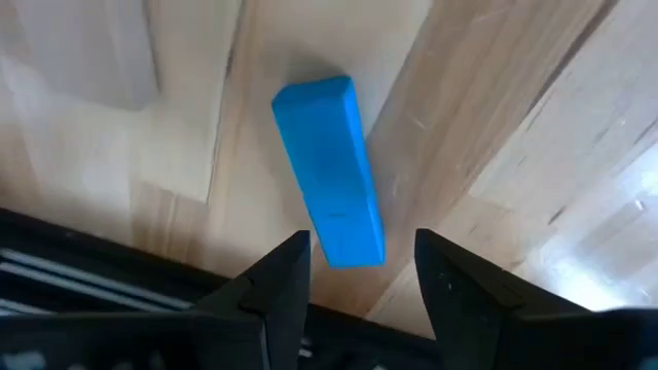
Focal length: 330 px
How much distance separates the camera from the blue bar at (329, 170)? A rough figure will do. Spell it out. eleven centimetres
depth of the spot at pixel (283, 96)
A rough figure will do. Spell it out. eleven centimetres
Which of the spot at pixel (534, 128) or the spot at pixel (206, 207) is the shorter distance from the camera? the spot at pixel (534, 128)
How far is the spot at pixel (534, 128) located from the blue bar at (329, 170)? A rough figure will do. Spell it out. seven centimetres
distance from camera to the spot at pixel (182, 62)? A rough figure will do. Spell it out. eleven centimetres
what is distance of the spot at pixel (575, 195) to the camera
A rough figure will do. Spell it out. twelve centimetres
